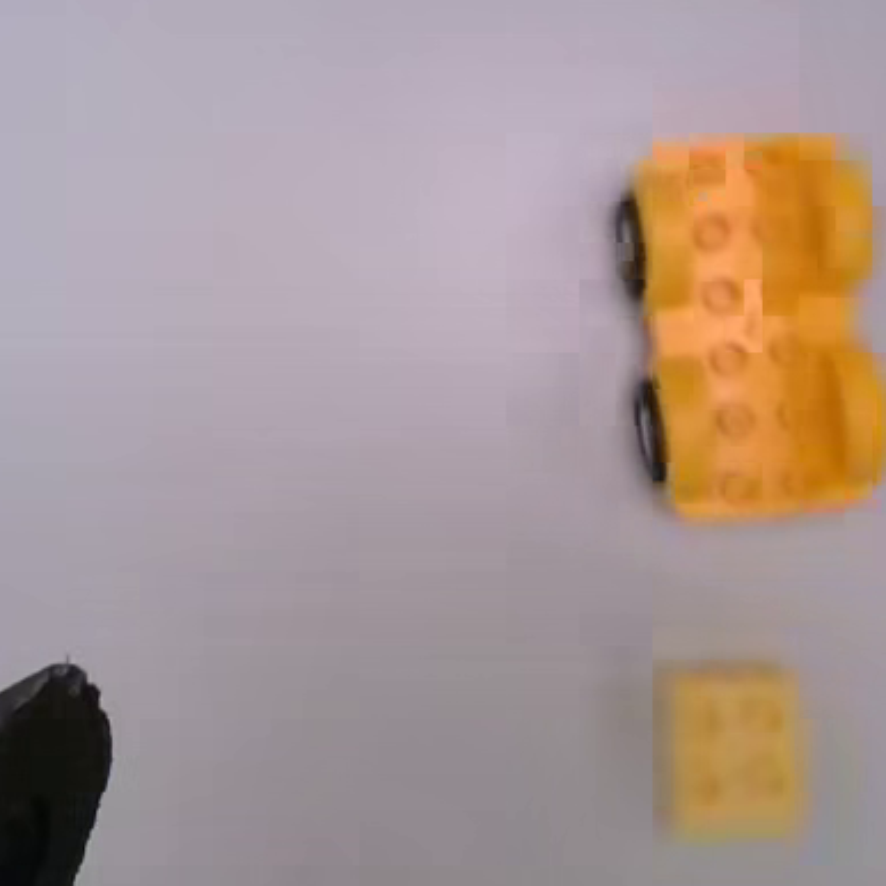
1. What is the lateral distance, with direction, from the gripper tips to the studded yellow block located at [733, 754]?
52 mm to the right
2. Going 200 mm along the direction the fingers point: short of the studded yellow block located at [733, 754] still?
No
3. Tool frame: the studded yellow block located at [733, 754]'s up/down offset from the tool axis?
106 mm down
